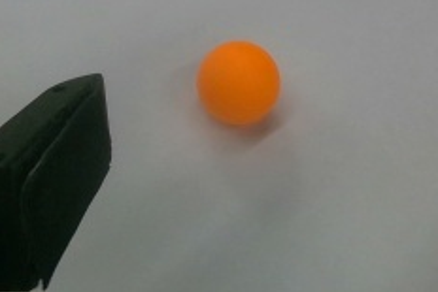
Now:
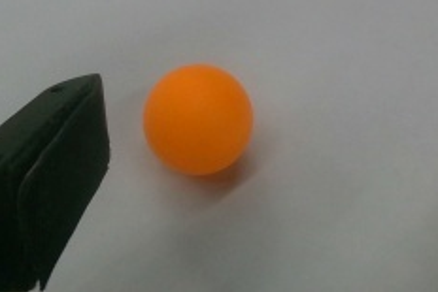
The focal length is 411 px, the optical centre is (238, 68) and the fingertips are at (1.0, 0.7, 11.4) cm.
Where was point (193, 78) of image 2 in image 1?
[235, 51]
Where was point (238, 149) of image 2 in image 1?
[269, 107]
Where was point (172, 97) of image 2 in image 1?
[220, 64]
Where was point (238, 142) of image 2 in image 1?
[268, 102]
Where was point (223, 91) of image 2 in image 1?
[258, 61]
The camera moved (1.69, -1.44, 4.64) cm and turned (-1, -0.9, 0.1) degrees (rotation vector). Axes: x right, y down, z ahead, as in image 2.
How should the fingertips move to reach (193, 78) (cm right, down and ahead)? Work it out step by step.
In image 1: (235, 51)
Lens distortion: small
With the camera's turn undone = (235, 51) rotated by (1, 0.9, -0.1) degrees = (241, 44)
Disparity in x = 241 − 193 = 48 px
Pixels from centre = 241 − 238 = 3 px
Depth = (focal length × move right − pixels from centre × move ahead) / disparity = (411 × 1.69 − 3 × 4.64) / 48 = (694.59 − 13.92) / 48 = 680.67 / 48 = 14.2 cm
Right of the camera = (x − centre x) × depth / focal length = (193 − 238) × 14.2 / 411 = -1.6 cm
Down from the camera = (y − centre y) × depth / focal length = (78 − 68) × 14.2 / 411 = 0.3 cm
Offset = (right, down, depth) − fingertips = (-1.6, 0.3, 14.2) − (1.0, 0.7, 11.4) = (-2.6, -0.4, 2.8) cm
Between the fingers? no
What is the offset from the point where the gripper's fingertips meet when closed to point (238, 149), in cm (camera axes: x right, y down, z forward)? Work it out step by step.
In image 1: (269, 107)
Lens distortion: small
With the camera's turn undone = (269, 107) rotated by (1, 0.9, -0.1) degrees = (276, 100)
Disparity in y = 100 − 149 = -49 px
Pixels from centre = 100 − 68 = 32 px
Depth = (focal length × move down − pixels from centre × move ahead) / disparity = (411 × (-1.44) − 32 × 4.64) / (-49) = (-591.84 − 148.48) / (-49) = -740.32 / (-49) = 15.1 cm
Right of the camera = (x − centre x) × depth / focal length = (238 − 238) × 15.1 / 411 = 0.0 cm
Down from the camera = (y − centre y) × depth / focal length = (149 − 68) × 15.1 / 411 = 3.0 cm
Offset = (right, down, depth) − fingertips = (0.0, 3.0, 15.1) − (1.0, 0.7, 11.4) = (-1.0, 2.3, 3.7) cm
Between the fingers? no
